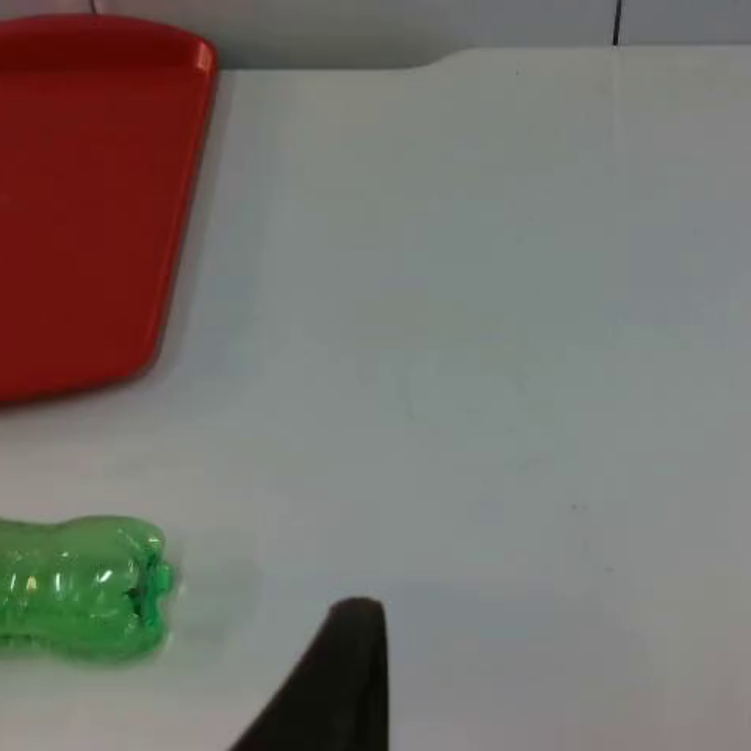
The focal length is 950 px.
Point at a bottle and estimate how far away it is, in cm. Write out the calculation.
Location: (75, 587)
Endpoints: (47, 646), (50, 524)
Apparent span = sqrt((50 - 47)^2 + (646 - 524)^2) = 122 px
Actual span: about 5.2 cm
Distance from the camera = focal length * actual span / apparent span = 950 * 5.2 / 122 = 40.5 cm
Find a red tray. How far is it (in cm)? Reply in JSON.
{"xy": [69, 118], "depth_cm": 68.9}
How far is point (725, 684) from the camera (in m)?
0.40
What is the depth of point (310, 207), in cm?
61.6
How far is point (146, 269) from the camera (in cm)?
57.9
